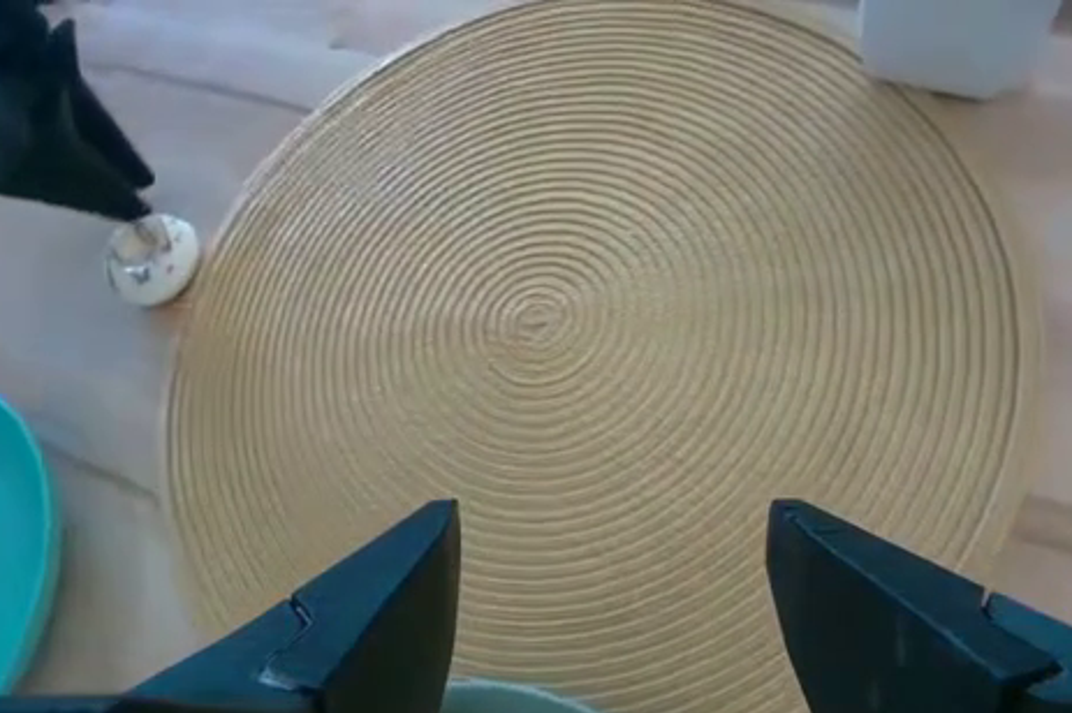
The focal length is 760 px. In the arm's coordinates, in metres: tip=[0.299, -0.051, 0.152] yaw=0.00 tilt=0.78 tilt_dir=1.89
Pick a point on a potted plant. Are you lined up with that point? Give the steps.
Potted plant: pixel (957, 47)
Spot straight below the gripper: (736, 640)
Gap right in the picture ≈ 0.099 m
Gap up in the picture ≈ 0.202 m
Picture right, in the arm's axes = (cos(yaw), sin(yaw)) = (cos(0.00), sin(0.00)) = (1.000, 0.000)
Picture up, in the arm's axes = (-sin(yaw), cos(yaw)) = (0.000, 1.000)
Move = gap right * picture right + gap up * picture up = 0.099 * (1.000, 0.000) + 0.202 * (0.000, 1.000) = (0.099, 0.202) m
New position = tip + move = (0.299, -0.051) + (0.099, 0.202) = (0.398, 0.151) m
Length of the move = sqrt(0.099^2 + 0.202^2) = 0.225 m
Lined up (within 0.02 m)? 0.225 >= 0.02, so no
